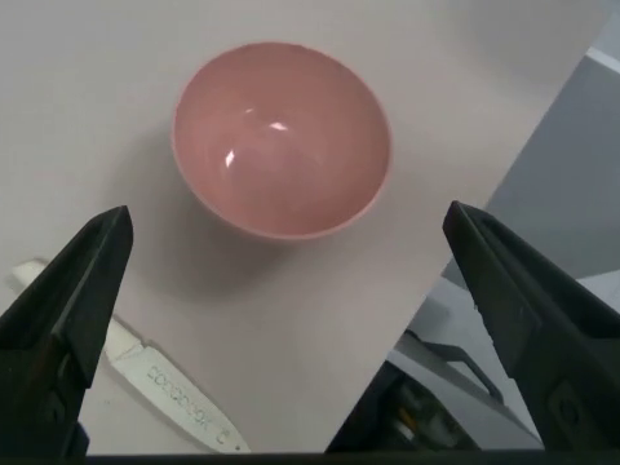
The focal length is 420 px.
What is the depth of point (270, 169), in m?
0.31
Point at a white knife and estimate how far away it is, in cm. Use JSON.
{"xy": [164, 381], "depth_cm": 25.6}
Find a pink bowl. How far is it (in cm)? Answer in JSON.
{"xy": [280, 140], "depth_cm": 31.7}
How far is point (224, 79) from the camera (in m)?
0.29
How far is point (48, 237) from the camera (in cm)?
26.8
